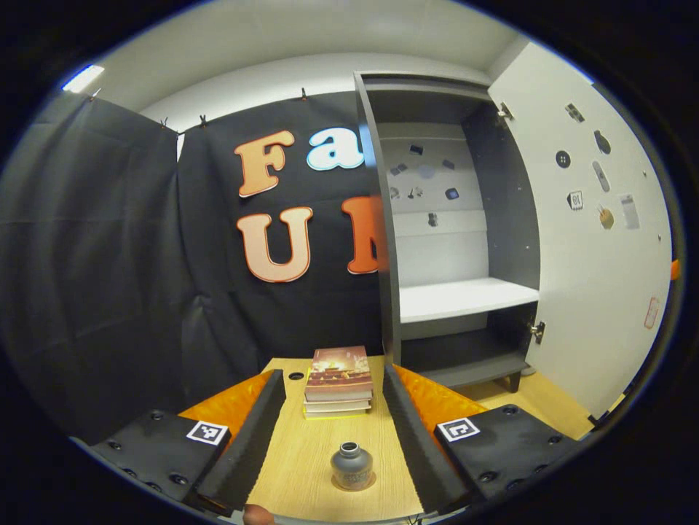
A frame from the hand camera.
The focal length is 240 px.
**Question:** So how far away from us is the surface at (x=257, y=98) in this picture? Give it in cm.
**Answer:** 85.7 cm

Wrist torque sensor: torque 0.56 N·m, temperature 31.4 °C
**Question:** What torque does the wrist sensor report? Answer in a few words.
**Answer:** 0.56 N·m

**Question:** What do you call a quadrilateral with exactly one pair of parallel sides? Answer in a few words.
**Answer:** A trapezoid (or trapezium)

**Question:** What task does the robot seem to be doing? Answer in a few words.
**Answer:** Picking up a small bottle

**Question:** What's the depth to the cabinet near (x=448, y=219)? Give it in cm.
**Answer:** 67.8 cm

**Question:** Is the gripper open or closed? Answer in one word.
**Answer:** Open

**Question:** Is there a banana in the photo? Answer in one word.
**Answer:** No

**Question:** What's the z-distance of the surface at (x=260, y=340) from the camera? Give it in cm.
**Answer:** 93.6 cm

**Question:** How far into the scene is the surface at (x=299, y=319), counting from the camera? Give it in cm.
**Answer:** 89.3 cm

